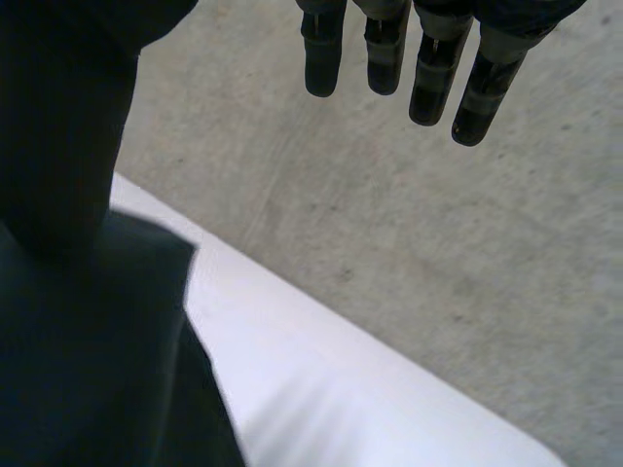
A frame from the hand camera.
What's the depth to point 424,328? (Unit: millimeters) Approx. 661 mm
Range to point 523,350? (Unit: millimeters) Approx. 610 mm
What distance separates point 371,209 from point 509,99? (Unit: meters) Approx. 0.276 m
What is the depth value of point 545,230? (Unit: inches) Approx. 23.2 in
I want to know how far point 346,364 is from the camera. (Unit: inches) Approx. 21.4 in
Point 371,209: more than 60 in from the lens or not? No
